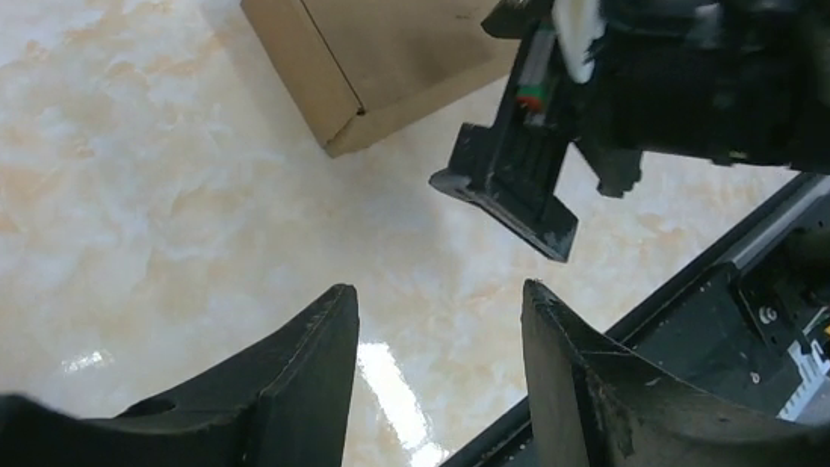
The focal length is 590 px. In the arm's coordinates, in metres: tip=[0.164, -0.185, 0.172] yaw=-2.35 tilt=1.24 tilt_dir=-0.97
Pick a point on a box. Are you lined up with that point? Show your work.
Box: at (374, 40)
Spot straight below the gripper: (277, 354)
Offset right in the image ≈ 0.021 m
Offset up in the image ≈ 0.150 m
Image right, in the arm's axes = (cos(yaw), sin(yaw)) = (cos(-2.35), sin(-2.35)) = (-0.703, -0.711)
Image up, in the arm's axes = (-sin(yaw), cos(yaw)) = (0.711, -0.703)
Move = offset right · image right + offset up · image up = 0.021 · (-0.703, -0.711) + 0.150 · (0.711, -0.703) = (0.092, -0.120) m
Target = tip + move = (0.164, -0.185) + (0.092, -0.120) = (0.256, -0.305) m
Distance to move = √(0.092² + (-0.120)²) = 0.151 m
Lined up (within 0.02 m)? 0.151 ≥ 0.02, so no
